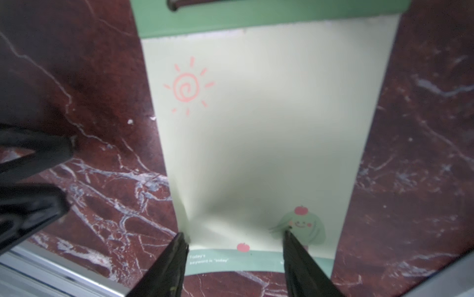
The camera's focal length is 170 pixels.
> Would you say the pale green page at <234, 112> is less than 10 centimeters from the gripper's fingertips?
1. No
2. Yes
2
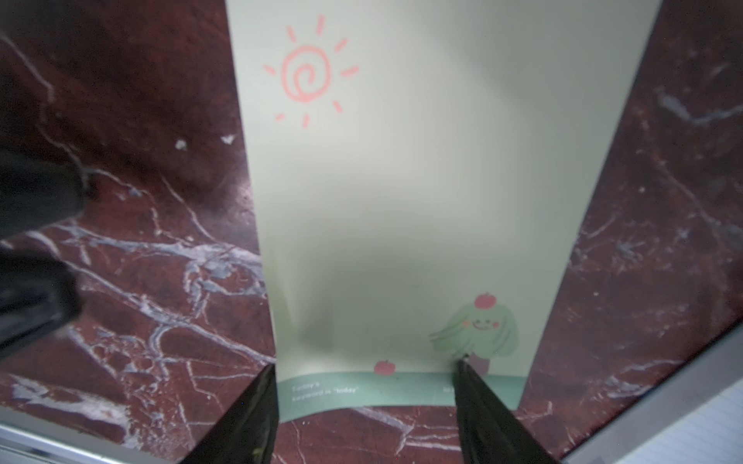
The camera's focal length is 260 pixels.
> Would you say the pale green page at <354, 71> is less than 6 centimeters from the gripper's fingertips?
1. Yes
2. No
2
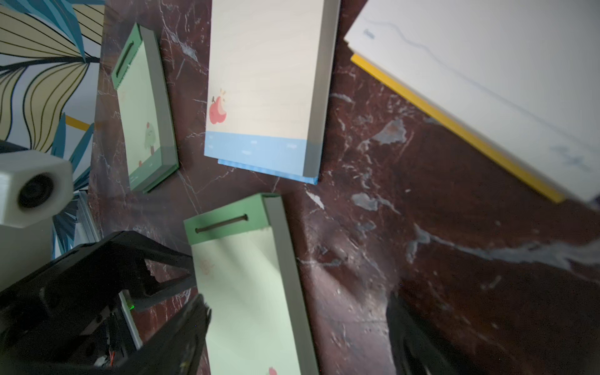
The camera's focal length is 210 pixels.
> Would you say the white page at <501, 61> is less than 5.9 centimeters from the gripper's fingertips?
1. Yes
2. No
2
